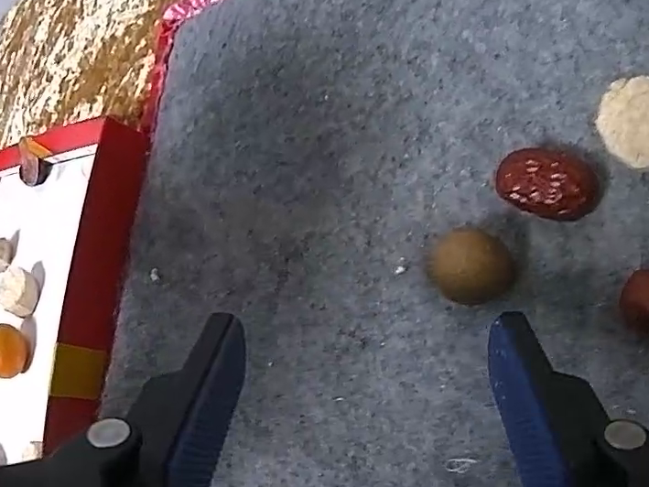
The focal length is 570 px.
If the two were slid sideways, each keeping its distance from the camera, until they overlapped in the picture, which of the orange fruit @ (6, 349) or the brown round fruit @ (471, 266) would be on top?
the brown round fruit
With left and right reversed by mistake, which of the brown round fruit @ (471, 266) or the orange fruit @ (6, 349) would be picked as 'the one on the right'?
the orange fruit
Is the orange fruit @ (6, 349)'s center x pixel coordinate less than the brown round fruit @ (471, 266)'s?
yes
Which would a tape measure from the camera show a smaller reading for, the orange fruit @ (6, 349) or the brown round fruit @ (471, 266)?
the brown round fruit
